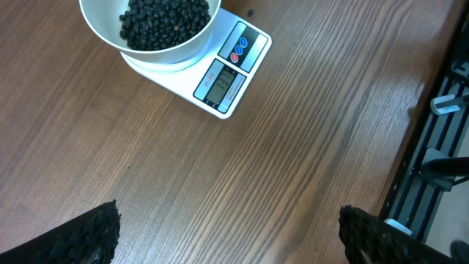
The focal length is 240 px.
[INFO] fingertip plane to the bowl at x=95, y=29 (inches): 8.4
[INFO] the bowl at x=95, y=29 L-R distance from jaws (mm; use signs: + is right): -155
